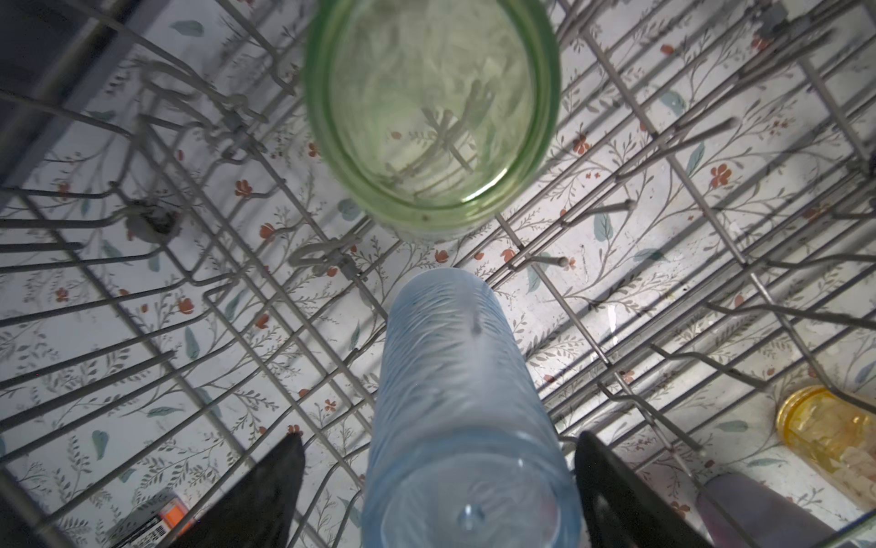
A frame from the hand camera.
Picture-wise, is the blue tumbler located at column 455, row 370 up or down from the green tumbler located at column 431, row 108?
Down
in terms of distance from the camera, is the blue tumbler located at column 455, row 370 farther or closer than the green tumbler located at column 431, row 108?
Farther
